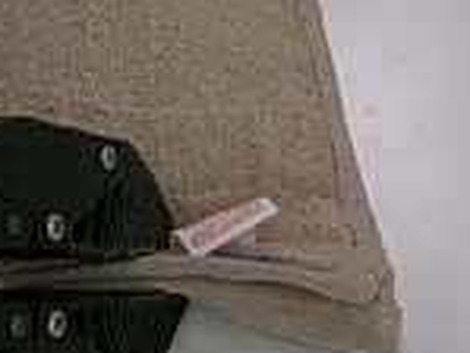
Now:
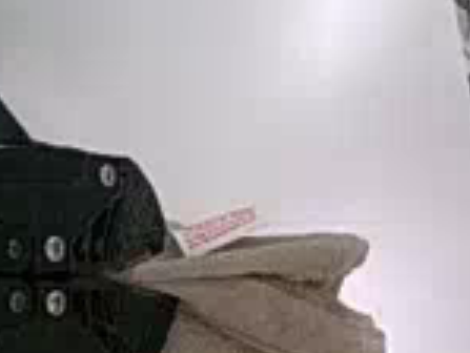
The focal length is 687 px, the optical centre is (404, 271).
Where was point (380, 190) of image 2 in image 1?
out of view
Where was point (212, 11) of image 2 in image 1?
out of view
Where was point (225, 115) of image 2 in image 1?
out of view
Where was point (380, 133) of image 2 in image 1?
out of view
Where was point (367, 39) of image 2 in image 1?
out of view
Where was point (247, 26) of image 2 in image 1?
out of view
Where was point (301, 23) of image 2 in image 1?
out of view
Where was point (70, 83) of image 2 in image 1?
out of view
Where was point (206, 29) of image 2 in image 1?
out of view
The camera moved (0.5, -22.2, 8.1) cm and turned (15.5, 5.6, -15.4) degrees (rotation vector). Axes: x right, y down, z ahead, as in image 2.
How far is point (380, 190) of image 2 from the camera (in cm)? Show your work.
Match in image 1: out of view, so can't triangulate
Depth by eye ≈ 46.7 cm
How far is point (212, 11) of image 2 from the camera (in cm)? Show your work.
Match in image 1: out of view, so can't triangulate
Depth by eye ≈ 43.9 cm
